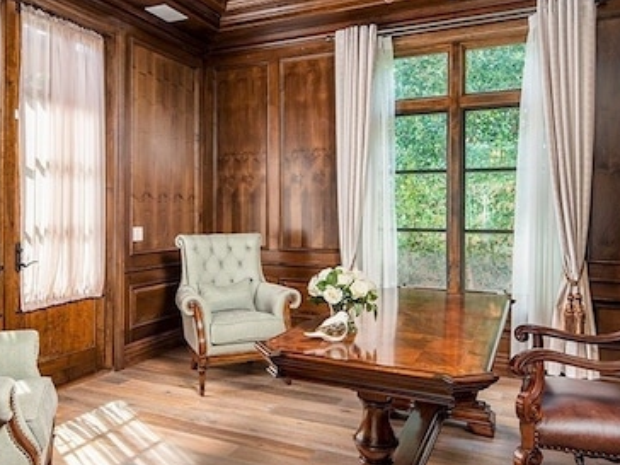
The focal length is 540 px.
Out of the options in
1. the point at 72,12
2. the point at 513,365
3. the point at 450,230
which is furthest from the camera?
the point at 450,230

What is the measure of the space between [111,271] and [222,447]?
188 centimetres

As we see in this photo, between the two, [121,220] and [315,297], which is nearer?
[315,297]

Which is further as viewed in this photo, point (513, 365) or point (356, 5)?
point (356, 5)

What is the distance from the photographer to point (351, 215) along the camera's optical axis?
4667 millimetres

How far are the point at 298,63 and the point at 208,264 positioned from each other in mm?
2057

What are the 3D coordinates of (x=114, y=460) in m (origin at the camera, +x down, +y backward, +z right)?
(1.17, -2.82, -1.01)

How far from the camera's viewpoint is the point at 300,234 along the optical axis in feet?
16.6

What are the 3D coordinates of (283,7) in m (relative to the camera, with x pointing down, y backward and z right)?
(-1.97, -4.54, -0.23)

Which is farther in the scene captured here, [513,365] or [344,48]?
[344,48]

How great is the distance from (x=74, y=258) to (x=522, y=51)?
383cm

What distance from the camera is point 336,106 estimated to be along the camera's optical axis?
15.6ft

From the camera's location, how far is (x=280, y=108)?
5058mm

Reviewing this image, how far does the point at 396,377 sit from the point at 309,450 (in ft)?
4.27

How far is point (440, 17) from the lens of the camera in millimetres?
4430

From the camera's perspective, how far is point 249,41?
5.09m

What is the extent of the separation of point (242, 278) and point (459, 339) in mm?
2528

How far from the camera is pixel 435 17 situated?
445 centimetres

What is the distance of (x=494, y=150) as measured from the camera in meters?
4.46

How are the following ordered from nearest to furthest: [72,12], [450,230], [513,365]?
[513,365]
[72,12]
[450,230]

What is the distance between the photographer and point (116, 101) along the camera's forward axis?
4.21 m

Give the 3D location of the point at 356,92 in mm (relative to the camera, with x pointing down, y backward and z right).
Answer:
(-1215, -4605, 398)

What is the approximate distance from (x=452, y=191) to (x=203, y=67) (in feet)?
8.98
